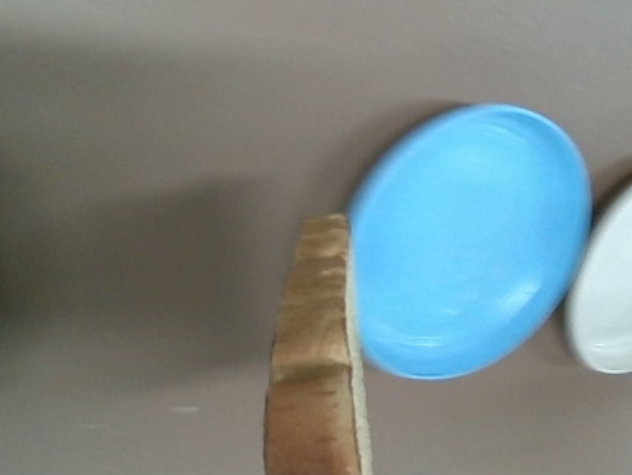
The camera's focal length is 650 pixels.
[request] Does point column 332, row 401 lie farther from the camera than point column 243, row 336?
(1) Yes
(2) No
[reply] (2)
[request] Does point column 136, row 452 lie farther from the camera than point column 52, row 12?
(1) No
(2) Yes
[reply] (2)
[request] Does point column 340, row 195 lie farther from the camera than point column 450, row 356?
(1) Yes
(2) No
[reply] (2)
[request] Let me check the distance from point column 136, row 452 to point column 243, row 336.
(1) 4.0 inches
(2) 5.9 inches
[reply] (1)
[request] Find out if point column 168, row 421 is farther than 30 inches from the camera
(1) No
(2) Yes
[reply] (1)
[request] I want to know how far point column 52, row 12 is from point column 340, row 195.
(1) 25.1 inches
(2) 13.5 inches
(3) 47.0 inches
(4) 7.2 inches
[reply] (4)
